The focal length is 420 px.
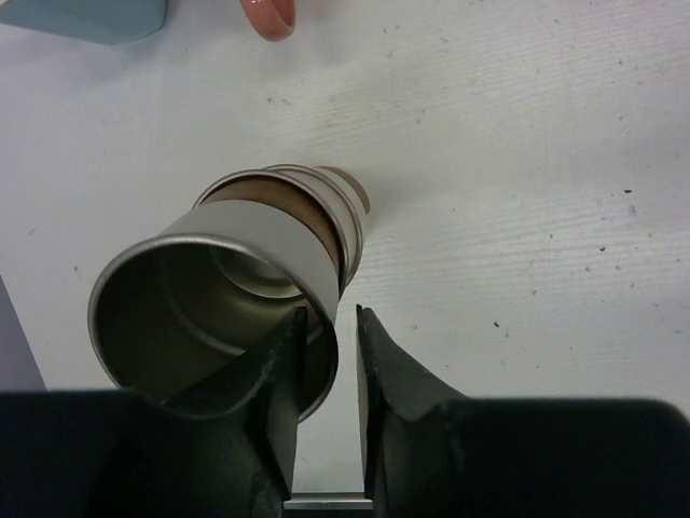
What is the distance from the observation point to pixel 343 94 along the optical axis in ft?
0.907

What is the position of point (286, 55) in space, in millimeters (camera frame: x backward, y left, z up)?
(-277, 44, 137)

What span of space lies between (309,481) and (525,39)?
1.242 ft

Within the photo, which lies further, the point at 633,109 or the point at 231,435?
the point at 633,109

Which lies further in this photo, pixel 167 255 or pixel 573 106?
pixel 573 106

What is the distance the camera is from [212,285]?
0.180 meters

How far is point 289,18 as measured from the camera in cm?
22.1

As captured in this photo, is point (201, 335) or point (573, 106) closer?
point (201, 335)

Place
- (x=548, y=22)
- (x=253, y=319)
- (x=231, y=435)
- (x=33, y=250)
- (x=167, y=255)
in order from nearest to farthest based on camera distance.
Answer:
(x=231, y=435) → (x=167, y=255) → (x=253, y=319) → (x=548, y=22) → (x=33, y=250)

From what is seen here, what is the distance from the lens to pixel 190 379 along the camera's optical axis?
16.3cm

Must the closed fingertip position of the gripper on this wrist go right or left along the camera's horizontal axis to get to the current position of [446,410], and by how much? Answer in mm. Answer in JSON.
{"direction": "right", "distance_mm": 16}

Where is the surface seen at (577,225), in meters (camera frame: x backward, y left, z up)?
(-0.270, -0.146, 0.024)

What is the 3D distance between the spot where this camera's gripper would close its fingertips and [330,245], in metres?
0.037

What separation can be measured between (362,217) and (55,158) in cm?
25.8

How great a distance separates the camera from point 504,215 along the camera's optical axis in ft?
0.910

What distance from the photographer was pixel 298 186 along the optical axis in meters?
0.176

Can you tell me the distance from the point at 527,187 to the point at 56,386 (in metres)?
0.454

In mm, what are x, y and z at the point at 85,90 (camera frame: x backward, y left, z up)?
(-312, 200, 129)

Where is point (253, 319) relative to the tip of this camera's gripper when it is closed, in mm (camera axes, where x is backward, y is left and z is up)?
(-37, 35, -1)

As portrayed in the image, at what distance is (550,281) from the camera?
283 millimetres

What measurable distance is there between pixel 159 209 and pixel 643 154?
0.336 m

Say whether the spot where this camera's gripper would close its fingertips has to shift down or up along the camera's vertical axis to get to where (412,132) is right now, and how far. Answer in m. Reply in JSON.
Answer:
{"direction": "up", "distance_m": 0.109}

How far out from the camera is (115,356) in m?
0.139

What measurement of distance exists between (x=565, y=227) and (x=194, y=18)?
0.931 ft

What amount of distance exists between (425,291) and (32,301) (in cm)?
35.3

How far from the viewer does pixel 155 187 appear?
32.2 cm

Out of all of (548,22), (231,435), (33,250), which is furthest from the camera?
(33,250)
